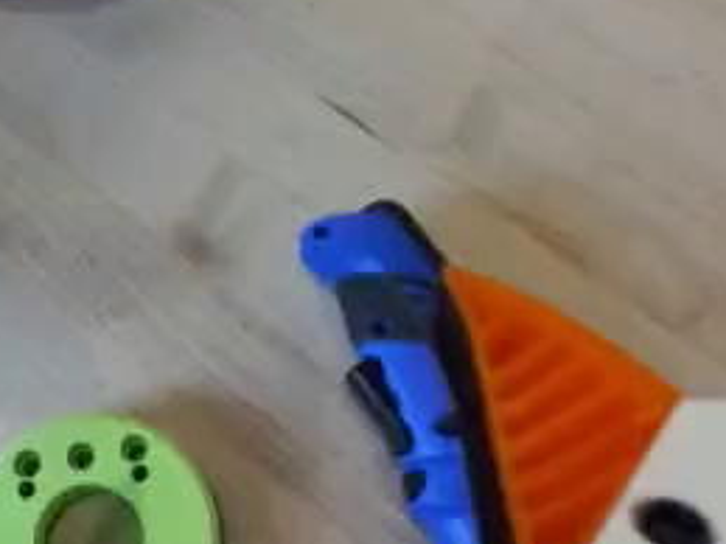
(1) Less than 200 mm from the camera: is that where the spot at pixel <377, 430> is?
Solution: No.
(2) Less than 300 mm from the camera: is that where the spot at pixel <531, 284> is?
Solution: No.
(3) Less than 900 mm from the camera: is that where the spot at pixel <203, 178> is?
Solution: Yes.
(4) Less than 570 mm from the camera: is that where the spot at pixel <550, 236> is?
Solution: Yes.
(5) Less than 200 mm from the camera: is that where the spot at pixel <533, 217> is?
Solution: No.
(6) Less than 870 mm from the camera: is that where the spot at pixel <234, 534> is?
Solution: Yes.
